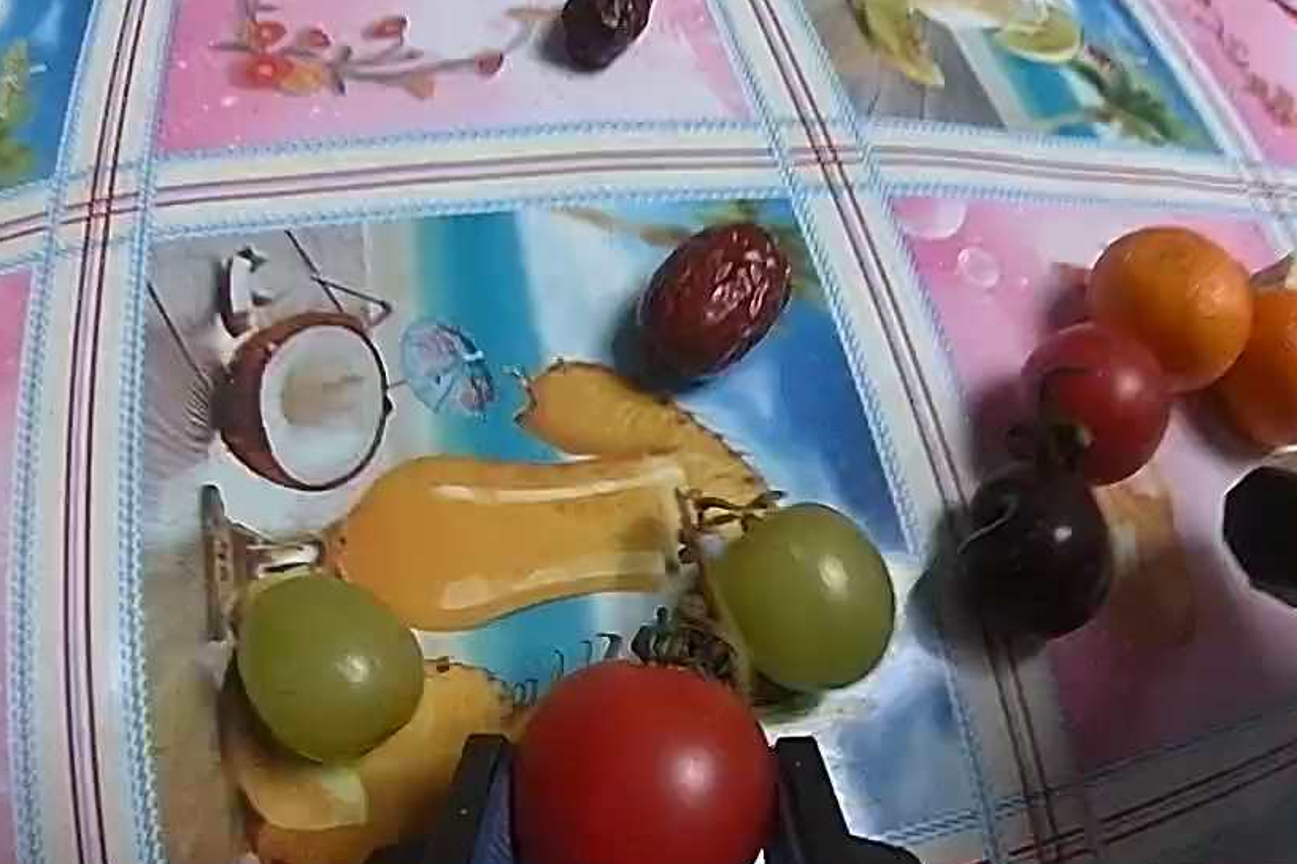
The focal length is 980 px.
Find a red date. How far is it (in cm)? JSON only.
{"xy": [718, 296], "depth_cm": 15.5}
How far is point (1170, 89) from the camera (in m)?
0.237
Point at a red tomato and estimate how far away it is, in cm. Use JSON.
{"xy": [646, 820], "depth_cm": 9.8}
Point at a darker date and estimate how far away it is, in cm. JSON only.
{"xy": [607, 13], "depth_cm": 18.3}
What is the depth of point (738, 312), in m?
0.156
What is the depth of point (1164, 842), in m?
0.149
